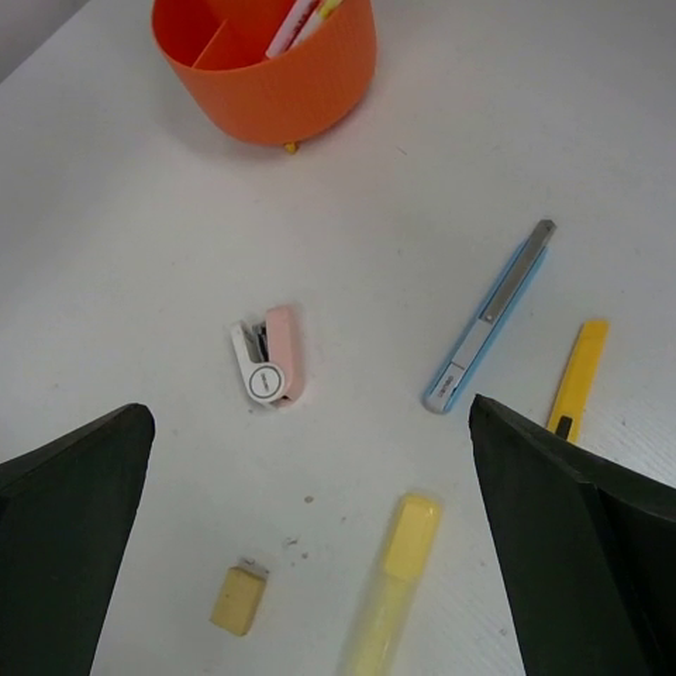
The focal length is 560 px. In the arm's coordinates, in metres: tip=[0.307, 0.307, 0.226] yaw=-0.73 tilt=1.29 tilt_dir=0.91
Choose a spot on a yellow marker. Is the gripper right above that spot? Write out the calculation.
Yellow marker: at (378, 630)
Where the gripper would land: (405, 501)
Gap right in the picture ≈ -0.021 m
Gap up in the picture ≈ -0.066 m
Picture right, in the arm's axes = (cos(yaw), sin(yaw)) = (cos(-0.73), sin(-0.73)) = (0.745, -0.667)
Picture up, in the arm's axes = (-sin(yaw), cos(yaw)) = (0.667, 0.745)
Move = gap right * picture right + gap up * picture up = -0.021 * (0.745, -0.667) + (-0.066) * (0.667, 0.745) = (-0.060, -0.035) m
Target = tip + move = (0.307, 0.307) + (-0.060, -0.035) = (0.247, 0.272) m
Distance to move = sqrt((-0.060)^2 + (-0.035)^2) = 0.069 m
Lined up (within 0.02 m)? 0.069 >= 0.02, so no
